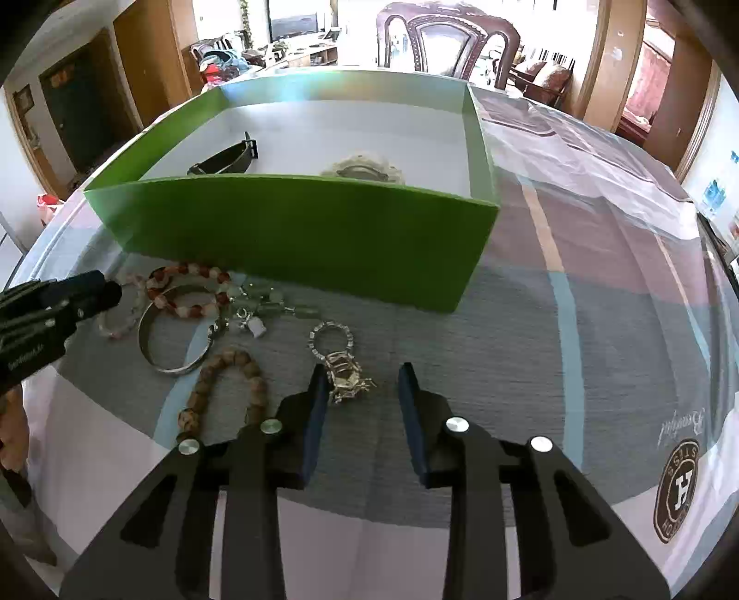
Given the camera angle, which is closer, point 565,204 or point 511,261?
point 511,261

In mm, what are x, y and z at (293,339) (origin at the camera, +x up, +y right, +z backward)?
(-20, -37, -143)

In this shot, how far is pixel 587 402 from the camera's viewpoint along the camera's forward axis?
0.117m

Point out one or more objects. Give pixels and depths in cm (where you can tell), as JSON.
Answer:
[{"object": "brown wooden bead bracelet", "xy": [227, 387]}, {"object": "red-and-white bead bracelet", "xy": [184, 290]}, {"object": "wooden chair", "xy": [443, 41]}, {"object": "round logo", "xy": [676, 489]}, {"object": "black watch", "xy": [227, 156], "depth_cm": 22.1}, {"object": "silver bangle", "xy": [178, 341]}]

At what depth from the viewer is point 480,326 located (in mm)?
145

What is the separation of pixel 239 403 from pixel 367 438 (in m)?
0.064

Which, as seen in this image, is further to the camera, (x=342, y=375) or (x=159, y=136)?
(x=159, y=136)

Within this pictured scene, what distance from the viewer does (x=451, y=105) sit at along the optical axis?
0.705ft

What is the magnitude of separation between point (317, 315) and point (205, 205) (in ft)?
0.268

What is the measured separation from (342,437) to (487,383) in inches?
2.93

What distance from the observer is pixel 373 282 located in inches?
5.52

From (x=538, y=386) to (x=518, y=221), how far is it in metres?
0.129

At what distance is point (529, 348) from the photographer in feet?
0.450

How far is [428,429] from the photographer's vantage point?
0.255ft

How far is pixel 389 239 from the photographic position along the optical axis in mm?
112

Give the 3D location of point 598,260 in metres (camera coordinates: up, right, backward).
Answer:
(0.033, 0.190, -0.173)

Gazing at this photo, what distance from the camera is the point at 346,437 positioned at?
0.117m

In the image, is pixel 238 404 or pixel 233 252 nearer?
pixel 238 404
